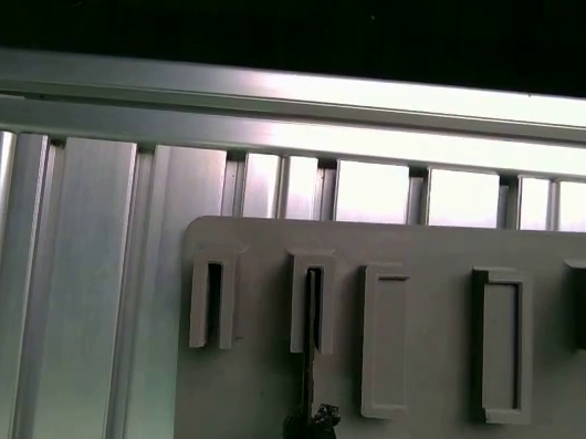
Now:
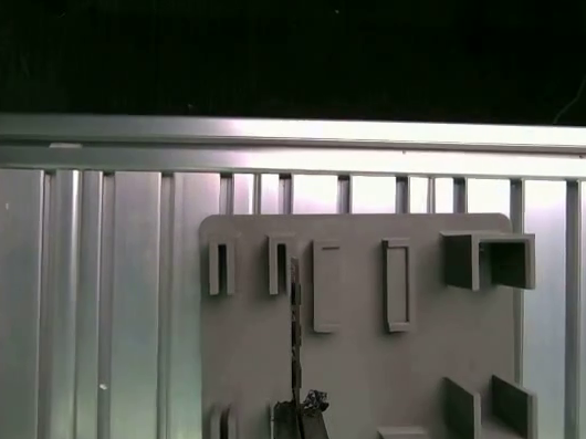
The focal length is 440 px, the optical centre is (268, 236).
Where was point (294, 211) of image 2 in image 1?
[338, 217]
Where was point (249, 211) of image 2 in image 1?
[267, 213]
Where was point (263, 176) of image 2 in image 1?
[293, 160]
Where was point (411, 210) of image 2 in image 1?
[523, 227]
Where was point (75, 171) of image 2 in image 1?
[8, 134]
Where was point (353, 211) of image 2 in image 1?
[430, 223]
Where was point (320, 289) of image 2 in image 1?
[374, 345]
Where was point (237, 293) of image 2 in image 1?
[235, 344]
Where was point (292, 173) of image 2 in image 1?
[339, 158]
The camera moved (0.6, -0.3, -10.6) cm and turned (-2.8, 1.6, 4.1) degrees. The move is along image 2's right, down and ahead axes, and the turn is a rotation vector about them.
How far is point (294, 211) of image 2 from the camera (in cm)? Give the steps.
In image 1: (338, 217)
Lens distortion: small
With the camera's turn undone = (338, 217) rotated by (2.8, -1.6, -4.1) degrees = (323, 191)
Parallax in x = 323 − 294 = 29 px
Pixels from centre = 323 − 268 = 55 px
Depth = (focal length × move right − pixels from centre × move ahead) ÷ parallax = (440 × 0.6 − 55 × (-10.6)) ÷ 29 = (264 − (-583)) ÷ 29 = 847 ÷ 29 = 29.2 cm
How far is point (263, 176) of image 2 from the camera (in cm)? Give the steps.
In image 1: (293, 160)
Lens distortion: small
With the camera's turn undone = (293, 160) rotated by (2.8, -1.6, -4.1) degrees = (275, 137)
Parallax in y = 137 − 176 = -39 px
Pixels from centre = 137 − 236 = -99 px
Depth = (focal length × move down − pixels from centre × move ahead) ÷ parallax = (440 × (-0.3) − (-99) × (-10.6)) ÷ (-39) = (-132 − 1049.4) ÷ (-39) = -1181.4 ÷ (-39) = 30.3 cm
